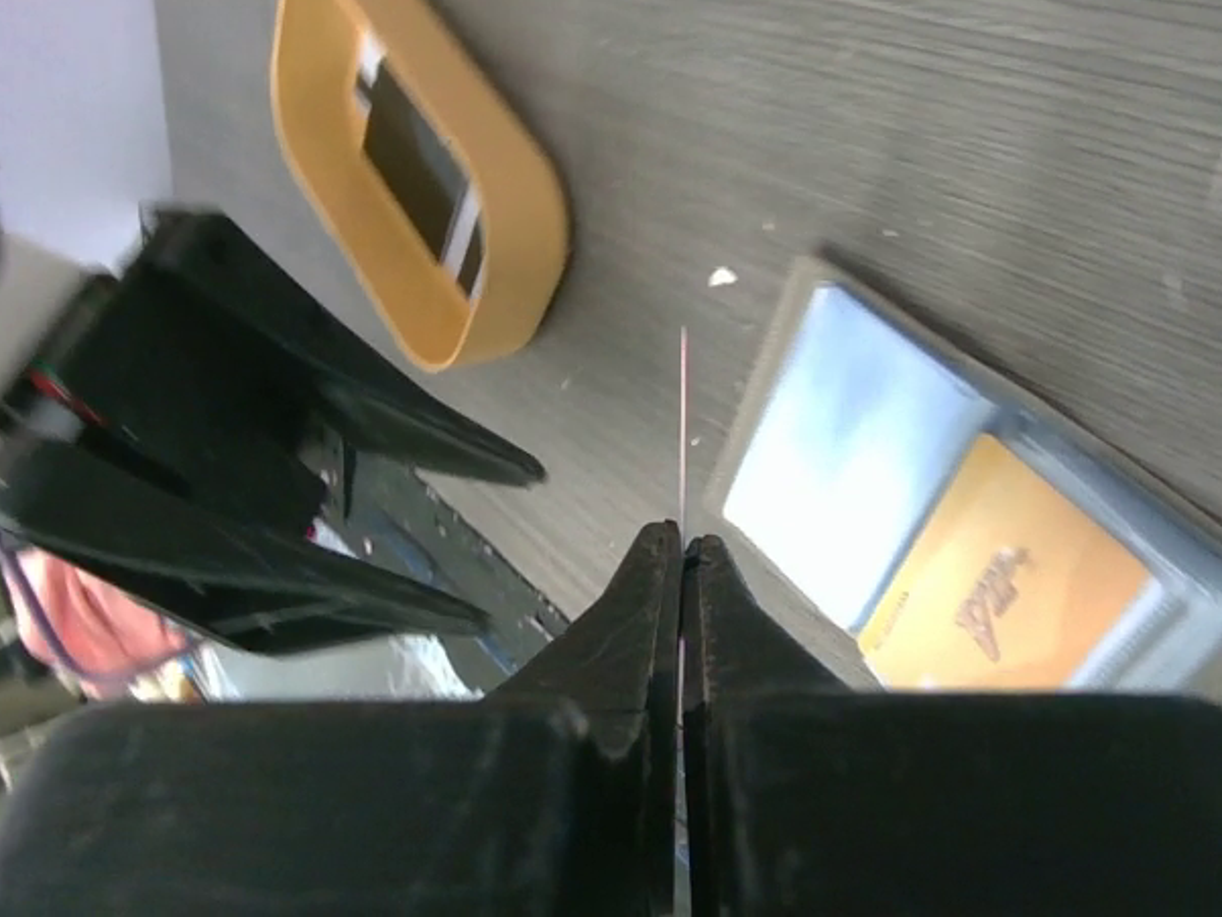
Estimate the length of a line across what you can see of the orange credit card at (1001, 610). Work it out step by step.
Actual size ≈ 5.2 cm
Endpoints: (915, 541), (1073, 669)
Size in the image = √((1073 - 915)² + (669 - 541)²) = 203 px
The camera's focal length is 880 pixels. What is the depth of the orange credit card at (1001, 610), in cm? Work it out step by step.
Distance = focal length · actual size / size in the image = 880 · 5.2 / 203 = 22.5 cm
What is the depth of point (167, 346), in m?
0.238
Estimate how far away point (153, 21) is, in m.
0.639
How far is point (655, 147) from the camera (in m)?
0.305
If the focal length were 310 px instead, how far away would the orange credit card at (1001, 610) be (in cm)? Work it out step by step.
Distance = focal length · actual size / size in the image = 310 · 5.2 / 203 = 7.9 cm
